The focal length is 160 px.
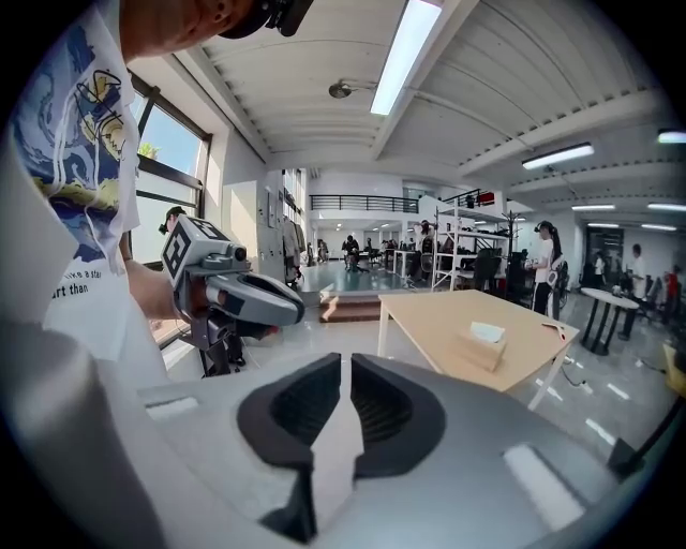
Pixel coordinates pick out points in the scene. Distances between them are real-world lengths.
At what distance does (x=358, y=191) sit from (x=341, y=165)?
8.603 ft

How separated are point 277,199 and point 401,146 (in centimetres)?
223.6

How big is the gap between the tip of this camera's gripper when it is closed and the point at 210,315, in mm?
164

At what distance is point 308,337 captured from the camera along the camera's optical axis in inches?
77.94

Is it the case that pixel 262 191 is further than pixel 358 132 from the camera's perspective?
No

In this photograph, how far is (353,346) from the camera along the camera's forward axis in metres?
1.807

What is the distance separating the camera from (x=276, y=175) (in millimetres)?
2986

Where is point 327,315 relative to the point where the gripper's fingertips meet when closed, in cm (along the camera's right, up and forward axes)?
(-25.5, -61.6, 230.2)

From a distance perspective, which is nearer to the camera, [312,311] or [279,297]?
[279,297]

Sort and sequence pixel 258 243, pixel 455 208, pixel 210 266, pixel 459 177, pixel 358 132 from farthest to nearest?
pixel 459 177
pixel 455 208
pixel 358 132
pixel 258 243
pixel 210 266

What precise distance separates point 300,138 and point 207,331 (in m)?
2.959

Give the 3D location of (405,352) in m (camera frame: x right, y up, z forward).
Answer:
(0.704, -0.928, 1.691)

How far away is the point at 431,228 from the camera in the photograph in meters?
3.341

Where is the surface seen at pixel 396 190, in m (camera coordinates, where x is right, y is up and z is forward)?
(1.774, 2.820, 5.104)

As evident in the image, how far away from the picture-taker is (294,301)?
0.166 m

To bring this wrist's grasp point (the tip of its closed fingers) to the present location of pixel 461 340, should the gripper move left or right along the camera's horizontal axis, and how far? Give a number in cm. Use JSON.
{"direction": "right", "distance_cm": 43.6}

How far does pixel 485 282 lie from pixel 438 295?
158.3cm

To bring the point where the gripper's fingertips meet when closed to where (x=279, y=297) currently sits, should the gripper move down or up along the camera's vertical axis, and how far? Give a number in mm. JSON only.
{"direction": "up", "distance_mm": 27}

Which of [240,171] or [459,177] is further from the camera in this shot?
[459,177]

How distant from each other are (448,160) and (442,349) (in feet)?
11.598

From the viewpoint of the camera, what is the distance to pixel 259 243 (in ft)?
5.137

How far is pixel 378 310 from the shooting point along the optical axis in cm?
263.3

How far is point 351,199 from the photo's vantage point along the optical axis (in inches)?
199.14

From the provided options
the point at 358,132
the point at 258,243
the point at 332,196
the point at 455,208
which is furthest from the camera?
the point at 332,196

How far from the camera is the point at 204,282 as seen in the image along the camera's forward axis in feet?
0.480

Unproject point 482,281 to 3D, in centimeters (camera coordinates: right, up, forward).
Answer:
(214.1, -14.8, 205.7)

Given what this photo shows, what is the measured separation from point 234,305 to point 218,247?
76 mm
